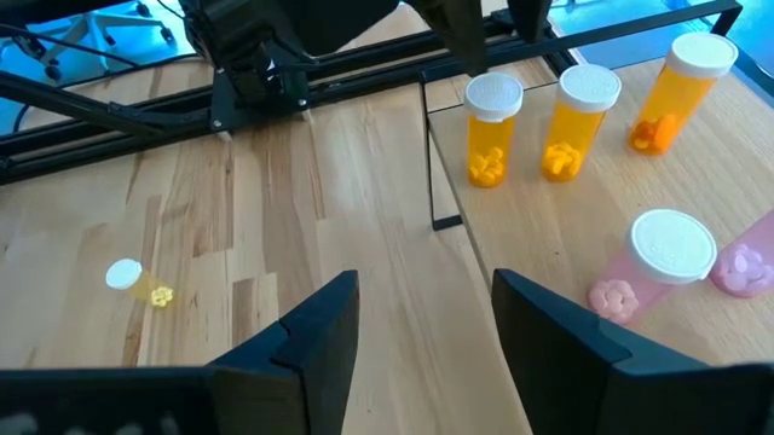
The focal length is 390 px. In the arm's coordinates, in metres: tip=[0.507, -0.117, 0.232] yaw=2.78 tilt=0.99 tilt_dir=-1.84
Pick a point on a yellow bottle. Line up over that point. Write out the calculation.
Yellow bottle: pixel (703, 54)
Going straight down, the gripper lands at: (447, 419)
Offset right in the image ≈ 0.130 m
Offset up in the image ≈ 0.120 m
Image right, in the arm's axes = (cos(yaw), sin(yaw)) = (cos(2.78), sin(2.78)) = (-0.935, 0.354)
Image up, in the arm's axes = (-sin(yaw), cos(yaw)) = (-0.354, -0.935)
Move = offset right * image right + offset up * image up = 0.130 * (-0.935, 0.354) + 0.120 * (-0.354, -0.935) = (-0.164, -0.066) m
Target = tip + move = (0.507, -0.117) + (-0.164, -0.066) = (0.343, -0.183) m
Distance to move = sqrt((-0.164)^2 + (-0.066)^2) = 0.177 m
Lined up before the move (within 0.02 m)? 0.177 >= 0.02, so no
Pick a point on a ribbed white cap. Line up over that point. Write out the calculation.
Ribbed white cap: pixel (673, 248)
Going straight down, the gripper lands at: (447, 419)
Offset right in the image ≈ 0.080 m
Offset up in the image ≈ 0.021 m
Image right, in the arm's axes = (cos(yaw), sin(yaw)) = (cos(2.78), sin(2.78)) = (-0.935, 0.354)
Image up, in the arm's axes = (-sin(yaw), cos(yaw)) = (-0.354, -0.935)
Move = offset right * image right + offset up * image up = 0.080 * (-0.935, 0.354) + 0.021 * (-0.354, -0.935) = (-0.082, 0.009) m
Target = tip + move = (0.507, -0.117) + (-0.082, 0.009) = (0.425, -0.108) m
Distance to move = sqrt((-0.082)^2 + 0.009^2) = 0.082 m
Lined up before the move (within 0.02 m)? 0.082 >= 0.02, so no
